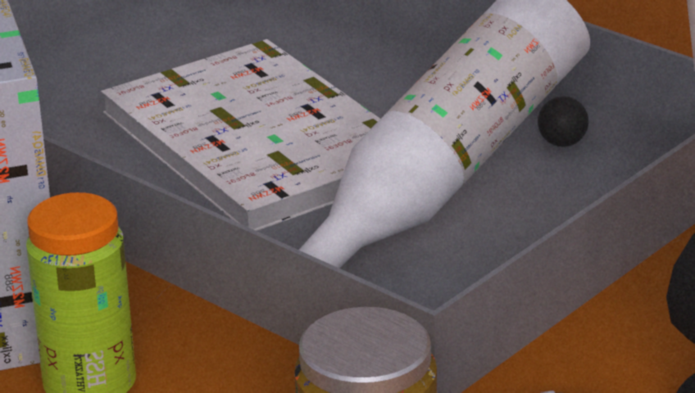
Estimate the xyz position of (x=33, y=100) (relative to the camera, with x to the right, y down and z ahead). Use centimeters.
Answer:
(-20.1, -6.1, 144.7)

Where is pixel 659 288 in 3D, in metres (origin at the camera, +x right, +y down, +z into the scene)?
(0.221, 0.065, 1.605)

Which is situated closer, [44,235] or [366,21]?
[44,235]

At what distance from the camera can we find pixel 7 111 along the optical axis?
144.6 centimetres

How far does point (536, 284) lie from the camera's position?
153.3 centimetres

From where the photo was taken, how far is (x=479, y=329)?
4.906 feet

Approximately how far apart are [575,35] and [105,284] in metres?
0.423

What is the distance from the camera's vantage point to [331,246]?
5.199 ft

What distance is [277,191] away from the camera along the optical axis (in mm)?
1691

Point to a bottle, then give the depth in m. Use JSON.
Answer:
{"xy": [450, 123], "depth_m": 1.609}

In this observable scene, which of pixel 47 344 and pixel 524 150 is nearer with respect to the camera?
pixel 47 344

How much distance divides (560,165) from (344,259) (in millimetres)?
240

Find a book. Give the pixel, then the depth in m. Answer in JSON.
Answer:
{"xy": [246, 130], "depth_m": 1.773}

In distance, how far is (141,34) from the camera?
1967mm

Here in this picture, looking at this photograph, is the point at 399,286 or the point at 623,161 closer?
the point at 399,286

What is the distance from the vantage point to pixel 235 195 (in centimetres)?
168.8

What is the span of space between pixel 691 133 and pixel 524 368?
331mm

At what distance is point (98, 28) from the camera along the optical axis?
6.499 feet

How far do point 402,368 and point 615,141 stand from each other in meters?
0.495
